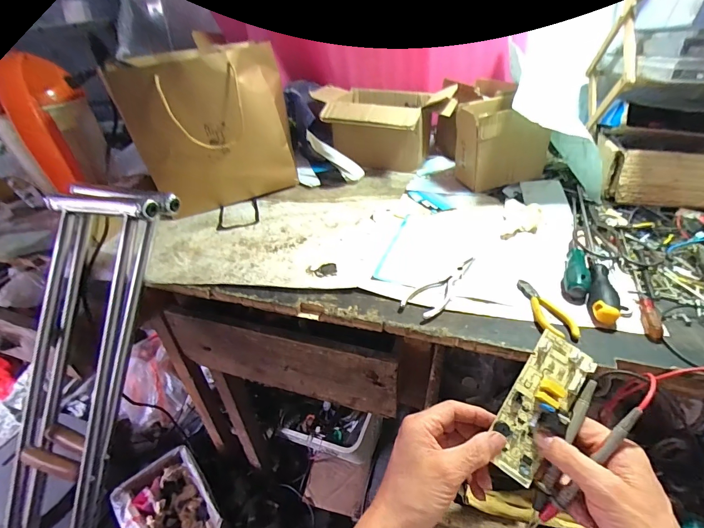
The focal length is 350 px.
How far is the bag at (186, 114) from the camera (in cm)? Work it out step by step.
Edge pixels: (193, 33), (244, 201)
Real size across the line of sight ≈ 34.4 cm
Size in the image = sqrt((244 - 193)^2 + (201 - 33)^2) = 176 px
Depth = focal length * real size / size in the image = 350 * 34.4 / 176 = 68.4 cm
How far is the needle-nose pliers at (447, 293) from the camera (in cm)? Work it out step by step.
Edge pixels: (399, 303), (475, 259)
Real size across the line of sight ≈ 12.0 cm
Size in the image = sqrt((475 - 399)^2 + (303 - 259)^2) = 88 px
Depth = focal length * real size / size in the image = 350 * 12.0 / 88 = 47.7 cm
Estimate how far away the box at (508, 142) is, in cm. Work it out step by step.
Edge pixels: (502, 94), (502, 187)
Real size across the line of sight ≈ 17.8 cm
Size in the image = 187 - 94 = 93 px
Depth = focal length * real size / size in the image = 350 * 17.8 / 93 = 67.0 cm
